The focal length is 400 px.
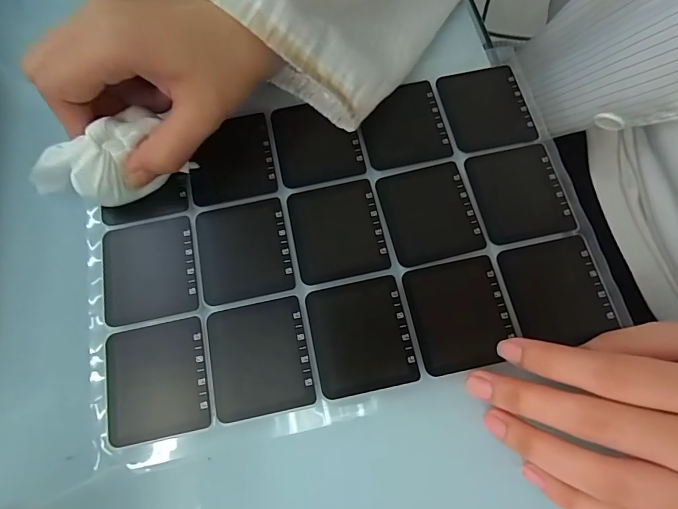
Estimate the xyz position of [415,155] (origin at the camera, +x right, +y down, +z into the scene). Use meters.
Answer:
(0.046, -0.059, 0.238)

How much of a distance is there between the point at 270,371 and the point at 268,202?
0.094 meters

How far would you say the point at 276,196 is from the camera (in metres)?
0.233

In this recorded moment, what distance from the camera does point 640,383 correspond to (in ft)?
0.514

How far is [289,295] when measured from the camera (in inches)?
8.47

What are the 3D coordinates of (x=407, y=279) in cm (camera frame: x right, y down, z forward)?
(3.7, 1.4, 21.6)

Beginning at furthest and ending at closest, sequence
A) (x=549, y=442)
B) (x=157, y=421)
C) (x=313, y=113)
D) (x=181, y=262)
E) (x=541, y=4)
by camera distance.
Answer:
(x=541, y=4) > (x=313, y=113) > (x=181, y=262) > (x=157, y=421) > (x=549, y=442)

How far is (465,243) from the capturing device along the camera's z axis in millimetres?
221

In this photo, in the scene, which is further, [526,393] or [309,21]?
[309,21]

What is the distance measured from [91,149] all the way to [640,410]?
27.4 centimetres

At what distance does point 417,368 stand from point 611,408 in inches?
3.19

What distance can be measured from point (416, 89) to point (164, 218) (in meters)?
0.173

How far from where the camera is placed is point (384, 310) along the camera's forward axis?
211 millimetres

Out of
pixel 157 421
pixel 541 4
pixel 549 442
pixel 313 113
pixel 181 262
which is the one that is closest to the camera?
pixel 549 442

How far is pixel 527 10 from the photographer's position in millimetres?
640

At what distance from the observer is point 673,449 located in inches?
5.91

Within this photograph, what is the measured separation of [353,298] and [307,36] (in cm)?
13.6

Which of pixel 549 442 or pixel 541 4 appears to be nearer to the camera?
pixel 549 442

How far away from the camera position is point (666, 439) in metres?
0.151

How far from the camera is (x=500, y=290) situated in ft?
0.697

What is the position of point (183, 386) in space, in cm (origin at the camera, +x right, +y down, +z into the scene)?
(-7.9, 6.7, 20.3)

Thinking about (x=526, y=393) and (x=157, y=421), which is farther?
(x=157, y=421)

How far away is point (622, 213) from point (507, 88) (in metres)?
0.155
